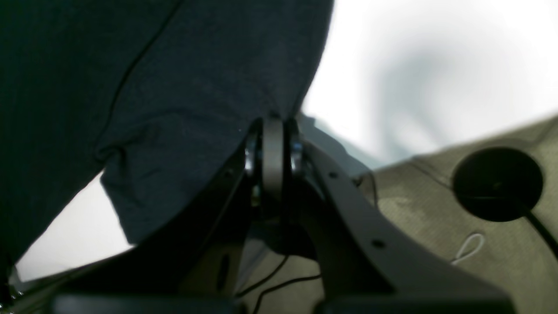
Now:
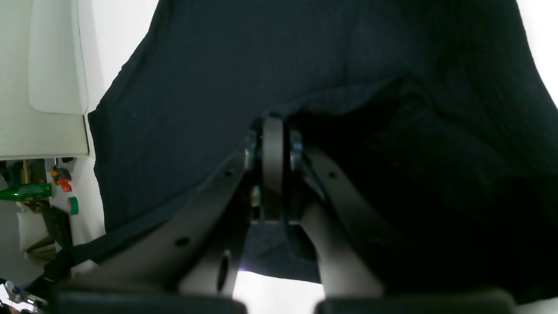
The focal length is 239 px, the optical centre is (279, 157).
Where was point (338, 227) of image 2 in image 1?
on the gripper
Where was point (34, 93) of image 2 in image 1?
out of view
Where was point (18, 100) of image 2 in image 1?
out of view
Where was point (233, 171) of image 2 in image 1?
on the gripper
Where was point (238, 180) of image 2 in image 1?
on the gripper
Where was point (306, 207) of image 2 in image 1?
on the gripper
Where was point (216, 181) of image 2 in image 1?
on the gripper
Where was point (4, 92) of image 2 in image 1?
out of view
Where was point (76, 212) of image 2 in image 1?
out of view
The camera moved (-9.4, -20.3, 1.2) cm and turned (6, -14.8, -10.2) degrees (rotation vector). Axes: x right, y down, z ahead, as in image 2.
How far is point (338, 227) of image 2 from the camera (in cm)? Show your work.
Match in image 1: it moves with the camera, so can't triangulate
Depth ≈ 6.5 cm
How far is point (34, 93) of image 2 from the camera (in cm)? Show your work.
Match in image 1: out of view, so can't triangulate
Depth ≈ 53.1 cm
